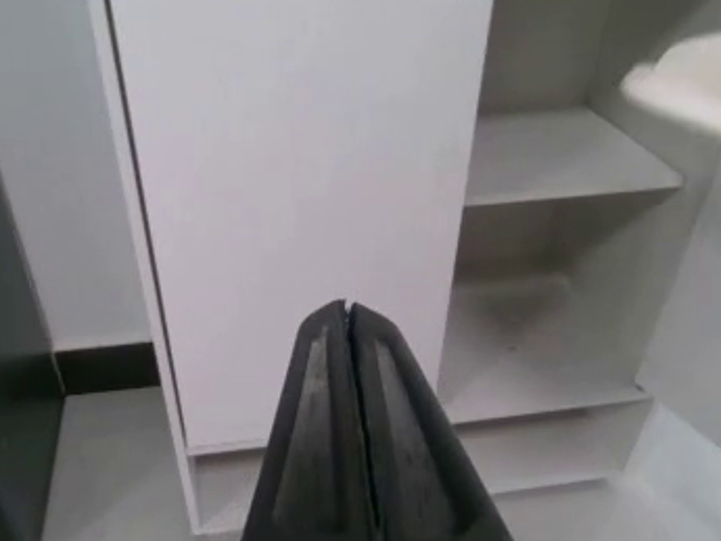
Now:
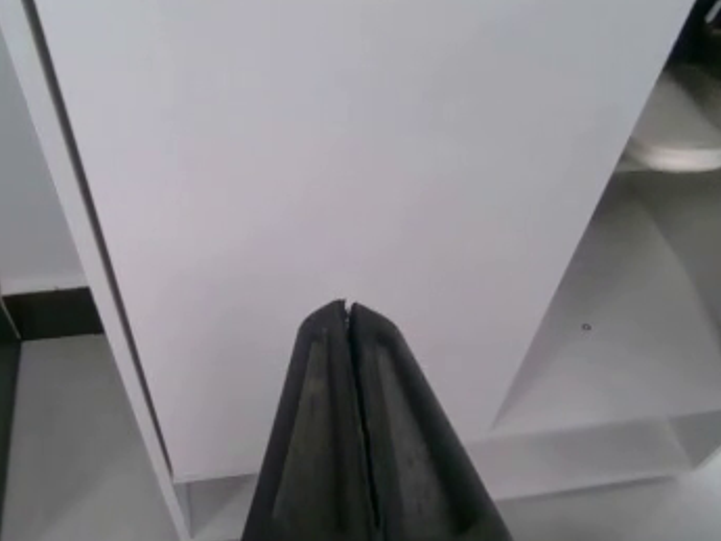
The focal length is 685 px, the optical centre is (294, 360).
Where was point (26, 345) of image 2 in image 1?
[69, 399]
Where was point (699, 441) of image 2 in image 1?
[616, 440]
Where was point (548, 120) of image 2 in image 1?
[415, 140]
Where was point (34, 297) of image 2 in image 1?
[80, 353]
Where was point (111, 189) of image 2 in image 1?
[154, 183]
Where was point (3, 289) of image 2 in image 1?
[55, 346]
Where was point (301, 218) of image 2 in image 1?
[271, 208]
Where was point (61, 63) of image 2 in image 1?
[132, 103]
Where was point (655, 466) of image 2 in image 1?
[588, 468]
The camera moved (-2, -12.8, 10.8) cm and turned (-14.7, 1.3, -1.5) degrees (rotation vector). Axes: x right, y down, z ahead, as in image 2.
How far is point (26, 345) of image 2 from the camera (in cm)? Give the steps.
Match in image 1: (69, 399)
Lens distortion: small
Without the rotation = (69, 399) rotated by (14.7, -1.3, 1.5) degrees = (48, 215)
Shift in y = 215 - 345 = -130 px
Pixels from centre = 215 - 360 = -145 px
Depth = (focal length * move down - pixels from centre * move ahead) / shift = (685 * (-12.8) - (-145) * 10.8) / (-130) = (-8768 - (-1566)) / (-130) = -7202 / (-130) = 55.4 cm
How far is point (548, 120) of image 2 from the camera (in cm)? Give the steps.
Match in image 1: (415, 140)
Lens distortion: small
Without the rotation = (415, 140) rotated by (14.7, -1.3, 1.5) degrees = (422, -71)
Shift in y = -71 - 120 = -191 px
Pixels from centre = -71 - 360 = -431 px
Depth = (focal length * move down - pixels from centre * move ahead) / shift = (685 * (-12.8) - (-431) * 10.8) / (-191) = (-8768 - (-4654.8)) / (-191) = -4113.2 / (-191) = 21.5 cm
